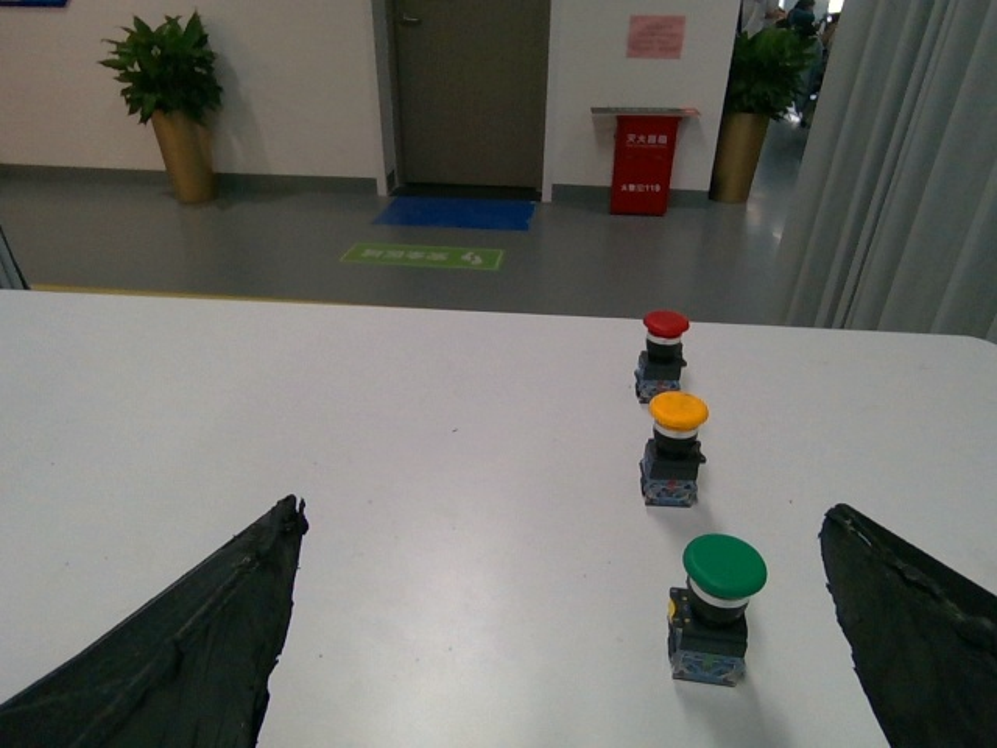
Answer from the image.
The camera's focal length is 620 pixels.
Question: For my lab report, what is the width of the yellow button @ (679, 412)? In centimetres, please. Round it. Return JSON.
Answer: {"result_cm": 4}

